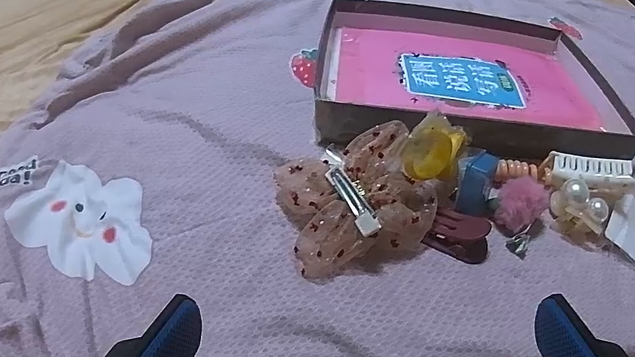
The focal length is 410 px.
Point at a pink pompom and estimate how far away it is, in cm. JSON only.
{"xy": [522, 198], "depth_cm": 26.8}
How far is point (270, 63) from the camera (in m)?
0.391
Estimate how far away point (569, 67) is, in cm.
45.7
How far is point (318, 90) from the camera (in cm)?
32.0
